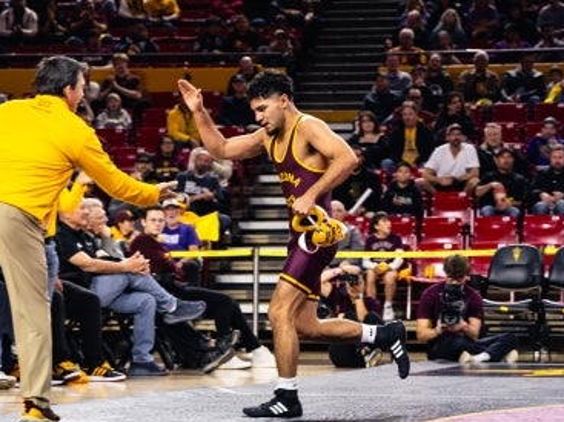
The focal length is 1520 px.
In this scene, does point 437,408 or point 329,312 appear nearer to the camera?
point 437,408

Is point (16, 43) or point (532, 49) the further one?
point (16, 43)

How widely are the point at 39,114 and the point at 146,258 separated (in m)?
5.56

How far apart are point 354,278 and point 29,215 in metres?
6.62

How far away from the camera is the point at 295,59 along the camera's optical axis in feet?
70.6

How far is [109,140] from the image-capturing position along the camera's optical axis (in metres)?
19.4

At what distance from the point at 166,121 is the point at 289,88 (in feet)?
38.4

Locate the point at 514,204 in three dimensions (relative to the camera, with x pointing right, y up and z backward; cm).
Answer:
(256, 7, -1672)

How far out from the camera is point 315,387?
10.3 meters

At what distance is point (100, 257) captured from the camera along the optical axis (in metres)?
12.6

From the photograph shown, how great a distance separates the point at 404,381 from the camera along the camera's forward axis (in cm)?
1063

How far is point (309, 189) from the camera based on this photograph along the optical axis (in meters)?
8.26

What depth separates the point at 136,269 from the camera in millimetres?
12192

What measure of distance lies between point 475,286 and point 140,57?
28.2ft

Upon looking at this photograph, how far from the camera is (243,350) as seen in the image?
1512cm

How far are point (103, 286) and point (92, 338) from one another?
62 cm

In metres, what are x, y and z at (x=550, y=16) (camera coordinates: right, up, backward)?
(3.77, 2.74, -21.25)

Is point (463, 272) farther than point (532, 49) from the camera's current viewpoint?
No

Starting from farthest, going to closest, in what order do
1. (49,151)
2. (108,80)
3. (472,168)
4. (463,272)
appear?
(108,80)
(472,168)
(463,272)
(49,151)

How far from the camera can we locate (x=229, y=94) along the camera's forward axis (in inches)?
772

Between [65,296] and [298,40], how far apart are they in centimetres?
1066

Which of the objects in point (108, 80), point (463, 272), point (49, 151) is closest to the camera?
point (49, 151)

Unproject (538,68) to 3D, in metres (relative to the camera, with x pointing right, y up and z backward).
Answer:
(3.46, 1.93, -20.42)
